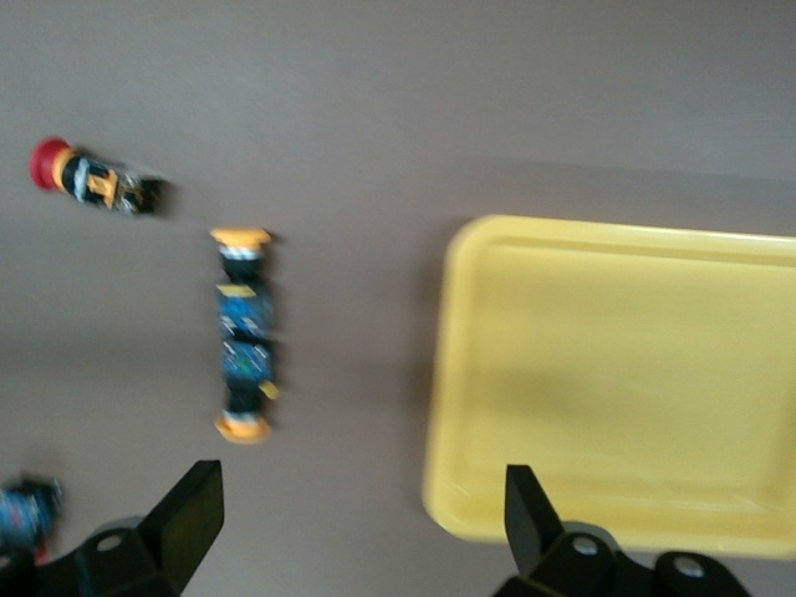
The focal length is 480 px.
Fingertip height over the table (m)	0.219
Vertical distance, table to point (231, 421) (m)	0.016
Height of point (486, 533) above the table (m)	0.017
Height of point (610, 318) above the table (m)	0.000
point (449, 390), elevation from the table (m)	0.016
